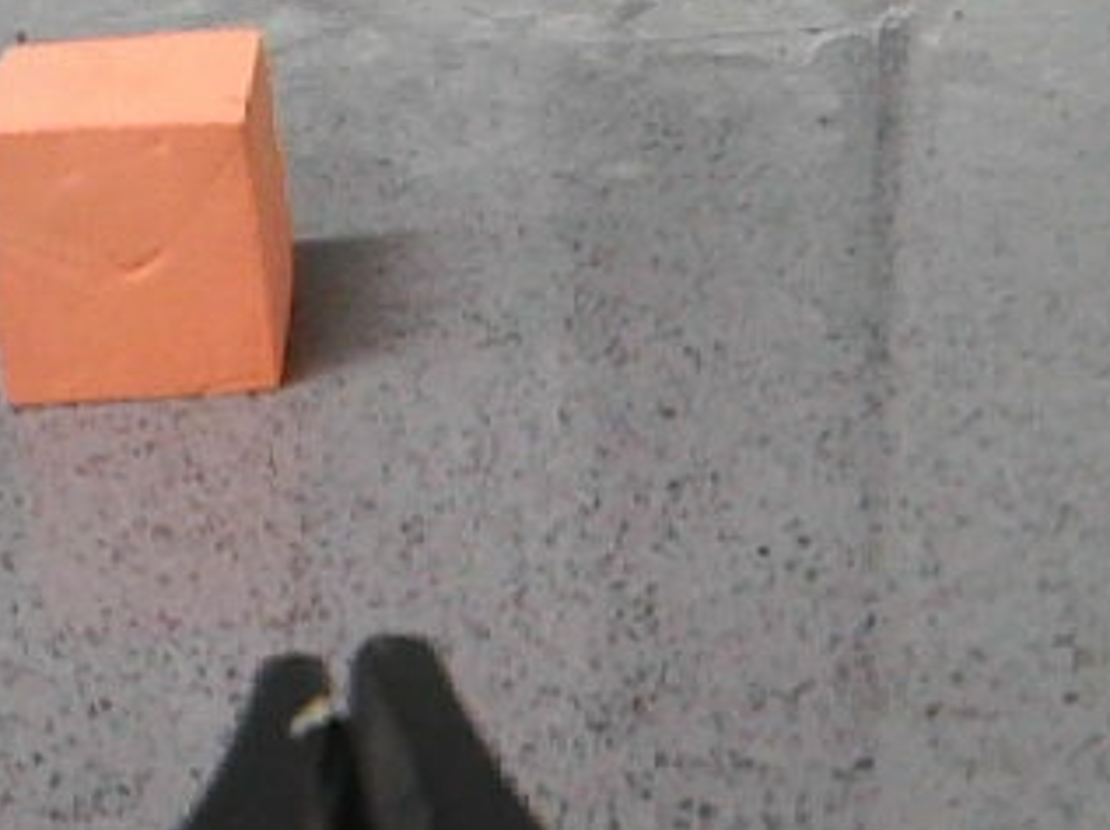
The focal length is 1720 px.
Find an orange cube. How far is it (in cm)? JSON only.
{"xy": [120, 155], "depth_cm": 34.5}
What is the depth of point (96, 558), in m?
0.31
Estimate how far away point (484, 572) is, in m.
0.30
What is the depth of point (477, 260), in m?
0.42
